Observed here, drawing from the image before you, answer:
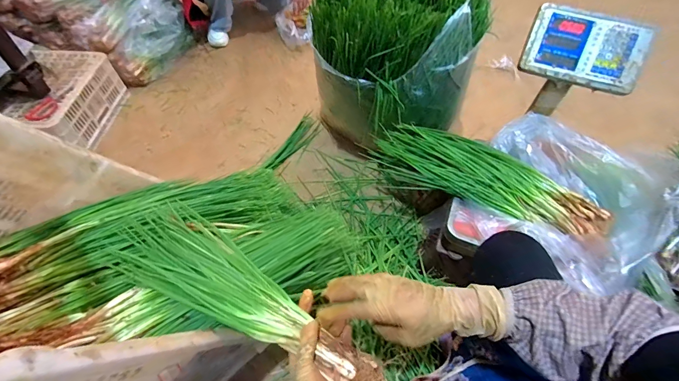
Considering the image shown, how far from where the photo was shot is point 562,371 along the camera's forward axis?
14.33 inches

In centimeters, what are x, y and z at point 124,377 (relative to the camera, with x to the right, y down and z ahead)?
(-26.4, 23.0, 41.8)

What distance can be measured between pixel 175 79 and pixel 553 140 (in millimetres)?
1417

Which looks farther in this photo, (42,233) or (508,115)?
(508,115)

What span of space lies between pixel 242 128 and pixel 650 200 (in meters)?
1.20

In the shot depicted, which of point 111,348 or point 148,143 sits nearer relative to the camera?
point 111,348

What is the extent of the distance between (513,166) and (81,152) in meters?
0.91

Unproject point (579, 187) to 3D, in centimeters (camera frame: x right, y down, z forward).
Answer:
(58.2, -0.7, 82.5)

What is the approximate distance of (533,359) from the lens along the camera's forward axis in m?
0.37

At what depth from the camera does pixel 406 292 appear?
403 mm

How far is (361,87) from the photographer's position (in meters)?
0.86

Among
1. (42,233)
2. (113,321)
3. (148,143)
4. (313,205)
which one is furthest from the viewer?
(148,143)

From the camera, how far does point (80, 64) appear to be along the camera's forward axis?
4.061 ft

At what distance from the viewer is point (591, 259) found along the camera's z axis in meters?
0.62

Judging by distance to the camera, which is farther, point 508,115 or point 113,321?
point 508,115

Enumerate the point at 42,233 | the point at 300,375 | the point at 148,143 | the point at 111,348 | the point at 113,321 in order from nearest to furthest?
the point at 111,348, the point at 300,375, the point at 113,321, the point at 42,233, the point at 148,143

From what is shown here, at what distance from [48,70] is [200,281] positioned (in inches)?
46.88

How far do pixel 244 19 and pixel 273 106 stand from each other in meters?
0.76

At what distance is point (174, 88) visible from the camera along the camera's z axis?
1423mm

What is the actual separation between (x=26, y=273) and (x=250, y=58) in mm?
1243

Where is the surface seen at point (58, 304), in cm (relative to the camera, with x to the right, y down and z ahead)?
(-49.2, 20.0, 59.6)

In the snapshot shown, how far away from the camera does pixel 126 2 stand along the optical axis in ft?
4.53

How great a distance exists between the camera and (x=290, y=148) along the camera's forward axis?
122.3 centimetres
